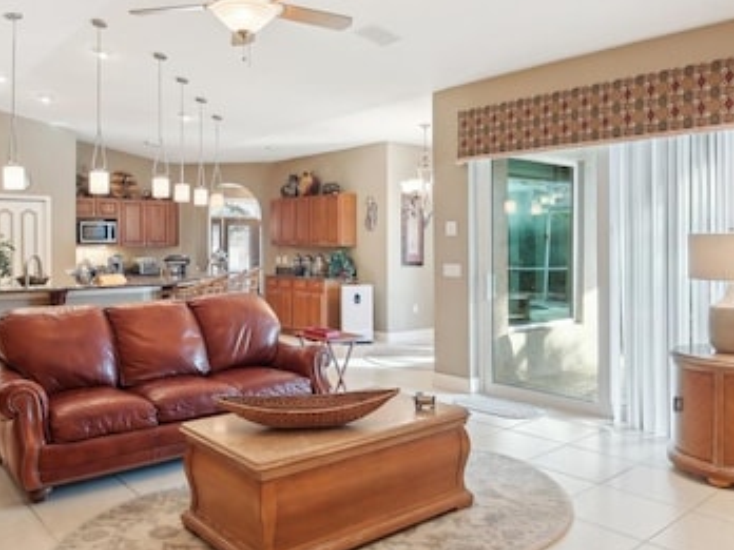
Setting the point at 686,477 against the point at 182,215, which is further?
the point at 182,215

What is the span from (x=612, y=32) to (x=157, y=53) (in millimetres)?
3782

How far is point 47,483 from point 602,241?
162 inches

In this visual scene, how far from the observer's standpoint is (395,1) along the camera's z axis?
4105 millimetres

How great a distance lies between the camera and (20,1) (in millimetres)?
4355

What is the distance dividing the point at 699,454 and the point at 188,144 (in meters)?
8.24

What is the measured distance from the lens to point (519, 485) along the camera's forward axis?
11.9 feet

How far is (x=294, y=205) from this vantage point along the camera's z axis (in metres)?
10.3

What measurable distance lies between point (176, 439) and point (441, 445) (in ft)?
5.43

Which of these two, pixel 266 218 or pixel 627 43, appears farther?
pixel 266 218

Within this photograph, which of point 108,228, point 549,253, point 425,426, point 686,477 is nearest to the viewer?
point 425,426

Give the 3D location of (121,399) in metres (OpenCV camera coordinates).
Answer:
(-1.42, 0.72, 3.73)

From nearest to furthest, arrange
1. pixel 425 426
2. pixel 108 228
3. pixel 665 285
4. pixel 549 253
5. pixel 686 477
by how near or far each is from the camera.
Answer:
pixel 425 426
pixel 686 477
pixel 665 285
pixel 549 253
pixel 108 228

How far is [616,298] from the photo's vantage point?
4896 millimetres

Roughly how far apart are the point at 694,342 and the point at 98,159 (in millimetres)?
9579

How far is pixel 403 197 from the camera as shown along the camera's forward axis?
364 inches

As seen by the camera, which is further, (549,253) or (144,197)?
(144,197)

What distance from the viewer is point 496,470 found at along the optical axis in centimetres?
387

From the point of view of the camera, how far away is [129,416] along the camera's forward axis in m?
3.67

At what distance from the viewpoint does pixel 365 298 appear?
29.8 ft

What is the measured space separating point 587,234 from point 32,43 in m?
4.90

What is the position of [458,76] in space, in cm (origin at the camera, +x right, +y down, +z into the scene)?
(81, -175, 565)

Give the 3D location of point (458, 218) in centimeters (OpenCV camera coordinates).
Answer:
(86, -54, 601)
